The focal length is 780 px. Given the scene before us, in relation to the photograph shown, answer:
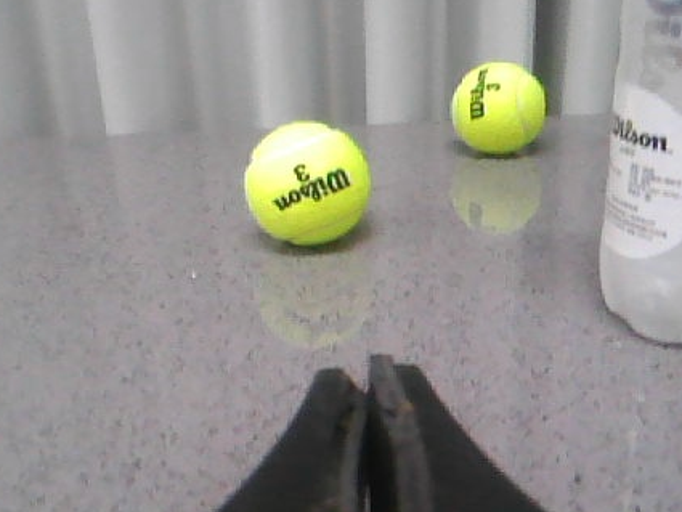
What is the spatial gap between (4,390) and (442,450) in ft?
0.882

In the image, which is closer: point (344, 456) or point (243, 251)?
point (344, 456)

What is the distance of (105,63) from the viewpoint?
0.681 metres

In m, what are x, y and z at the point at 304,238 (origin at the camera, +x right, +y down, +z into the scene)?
(-0.020, -0.009, 0.419)

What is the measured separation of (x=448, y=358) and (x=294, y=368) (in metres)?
0.062

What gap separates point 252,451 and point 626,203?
17.2cm

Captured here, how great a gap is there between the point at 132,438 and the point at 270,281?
13.2 cm

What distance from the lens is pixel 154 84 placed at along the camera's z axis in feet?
2.312

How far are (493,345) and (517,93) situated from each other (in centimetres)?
28.0

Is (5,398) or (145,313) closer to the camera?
(5,398)

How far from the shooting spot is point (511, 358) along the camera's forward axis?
31.5 cm

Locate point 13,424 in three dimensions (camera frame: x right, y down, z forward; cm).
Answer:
(-11.9, 6.1, 29.4)

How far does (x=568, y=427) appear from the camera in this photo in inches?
10.67

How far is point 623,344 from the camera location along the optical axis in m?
0.321

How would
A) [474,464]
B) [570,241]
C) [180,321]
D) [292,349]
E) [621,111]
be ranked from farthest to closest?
[570,241], [180,321], [292,349], [621,111], [474,464]

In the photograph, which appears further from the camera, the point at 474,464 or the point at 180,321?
the point at 180,321

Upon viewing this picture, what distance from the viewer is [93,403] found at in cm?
30.3

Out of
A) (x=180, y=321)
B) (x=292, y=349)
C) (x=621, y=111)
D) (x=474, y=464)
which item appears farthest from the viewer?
(x=180, y=321)

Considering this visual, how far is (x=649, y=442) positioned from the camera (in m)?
0.262

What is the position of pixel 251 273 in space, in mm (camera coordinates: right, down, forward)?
(-46, 9, 406)

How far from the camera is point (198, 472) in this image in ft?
0.857

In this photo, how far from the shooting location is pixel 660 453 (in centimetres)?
25.6

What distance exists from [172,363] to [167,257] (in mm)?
117
